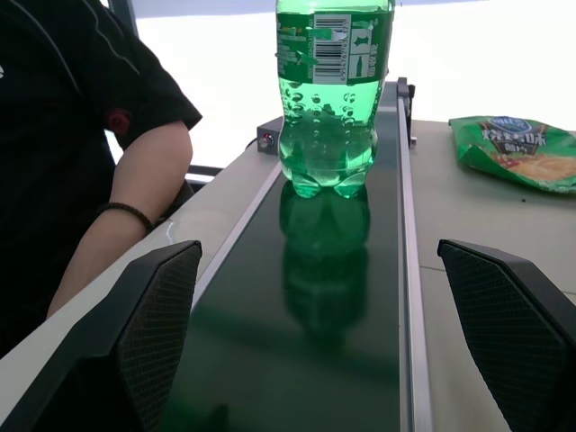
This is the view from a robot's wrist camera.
<question>If I drew a straight line from the surface at (101,44) to the surface at (555,149), how long would it be? I need it in centimetres.</question>
<answer>56.7 cm or so.</answer>
<question>Find the real distance, not the image one, between the surface at (75,300) and the surface at (127,109). I need it in centimetres.</question>
<answer>Best guess: 32.9 cm.</answer>
<question>The surface at (200,200): more than 70 cm from the lens or not? Write 1 for yes and 0 for no.</question>
<answer>0</answer>
<question>Is the camera closer to the surface at (555,149) than to the surface at (127,109)? Write 1 for yes and 0 for no.</question>
<answer>1</answer>
